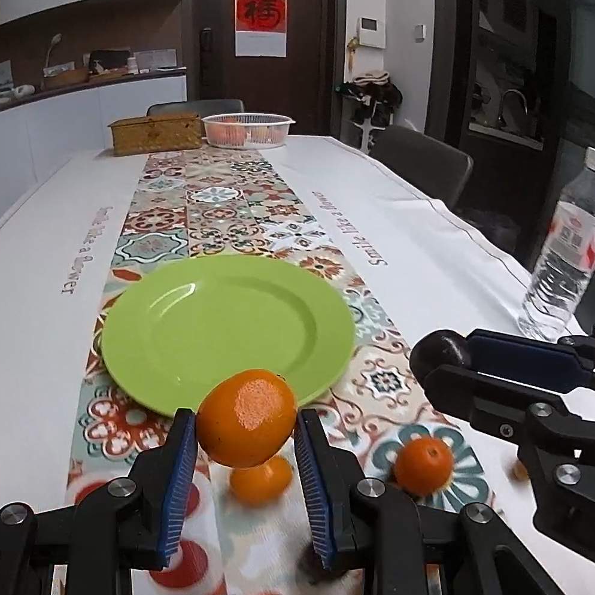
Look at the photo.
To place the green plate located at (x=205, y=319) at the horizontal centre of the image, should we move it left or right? right
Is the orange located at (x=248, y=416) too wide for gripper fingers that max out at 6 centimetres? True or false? false
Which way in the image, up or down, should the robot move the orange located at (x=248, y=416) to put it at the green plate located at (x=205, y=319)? up
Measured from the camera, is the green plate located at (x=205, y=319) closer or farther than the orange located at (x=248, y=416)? farther
